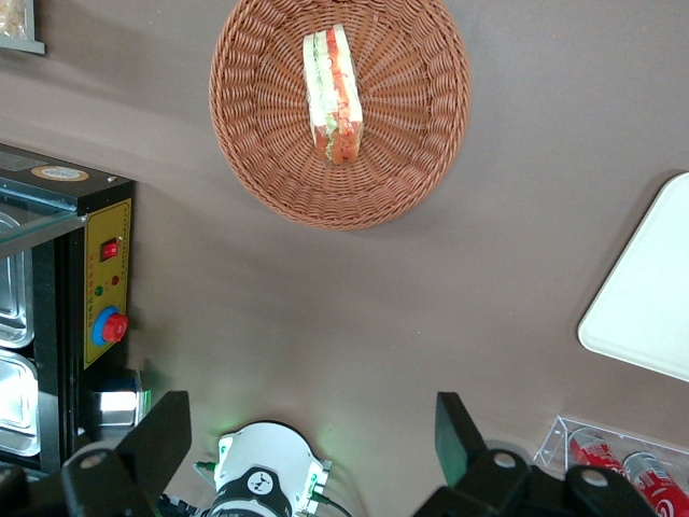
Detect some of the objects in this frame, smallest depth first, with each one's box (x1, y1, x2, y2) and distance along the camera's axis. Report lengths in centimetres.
wrapped sandwich: [304, 25, 363, 165], 40.3 cm
brown wicker basket: [210, 0, 469, 229], 48.3 cm
silver metal tray: [0, 212, 33, 349], 56.6 cm
white plastic tray: [578, 172, 689, 381], 57.4 cm
red soda can: [568, 428, 629, 479], 62.2 cm
red soda can: [623, 452, 689, 517], 64.2 cm
clear plastic bin: [534, 416, 689, 494], 67.7 cm

